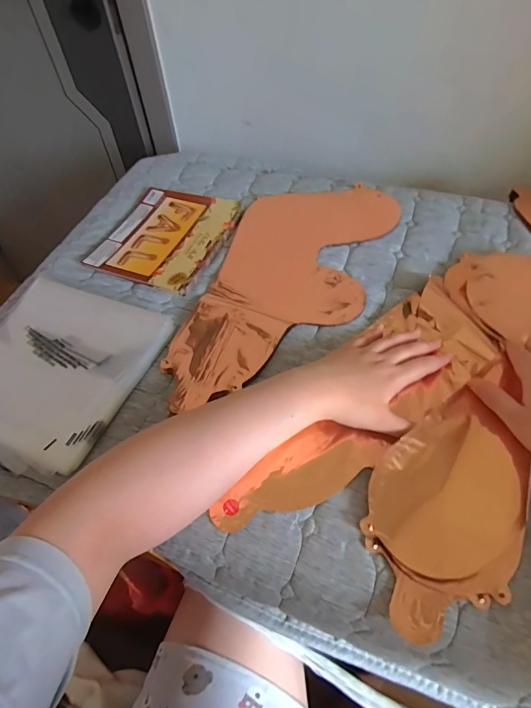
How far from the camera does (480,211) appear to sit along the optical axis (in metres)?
0.60

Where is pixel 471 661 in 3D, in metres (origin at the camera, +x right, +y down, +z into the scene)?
(0.161, 0.240, 0.308)

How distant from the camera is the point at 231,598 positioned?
1.349ft

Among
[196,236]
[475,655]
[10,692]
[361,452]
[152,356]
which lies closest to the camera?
[10,692]

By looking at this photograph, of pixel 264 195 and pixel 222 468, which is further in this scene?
pixel 264 195

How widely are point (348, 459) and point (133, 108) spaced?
904 mm

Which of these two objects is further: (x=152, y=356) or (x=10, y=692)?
(x=152, y=356)

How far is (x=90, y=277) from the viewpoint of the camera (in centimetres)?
56.0

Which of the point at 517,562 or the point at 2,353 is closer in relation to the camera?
the point at 517,562

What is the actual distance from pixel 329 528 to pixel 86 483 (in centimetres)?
21.3

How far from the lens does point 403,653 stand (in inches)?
12.93

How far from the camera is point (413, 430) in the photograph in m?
0.39

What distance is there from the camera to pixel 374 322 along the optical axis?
1.611 ft

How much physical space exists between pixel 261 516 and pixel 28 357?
0.33m

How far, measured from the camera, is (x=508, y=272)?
20.05 inches

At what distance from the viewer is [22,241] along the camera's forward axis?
1.46 metres

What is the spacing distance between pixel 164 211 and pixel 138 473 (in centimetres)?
44.1

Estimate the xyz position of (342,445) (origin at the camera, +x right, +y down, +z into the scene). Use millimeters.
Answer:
(77, 92, 401)

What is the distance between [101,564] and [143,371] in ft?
0.68

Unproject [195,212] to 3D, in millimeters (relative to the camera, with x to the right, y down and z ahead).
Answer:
(-109, -217, 627)

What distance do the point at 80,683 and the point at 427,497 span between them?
55.4 centimetres

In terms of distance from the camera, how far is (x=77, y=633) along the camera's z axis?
28.2 centimetres

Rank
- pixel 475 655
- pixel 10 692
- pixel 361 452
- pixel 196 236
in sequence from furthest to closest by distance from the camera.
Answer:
1. pixel 196 236
2. pixel 361 452
3. pixel 475 655
4. pixel 10 692
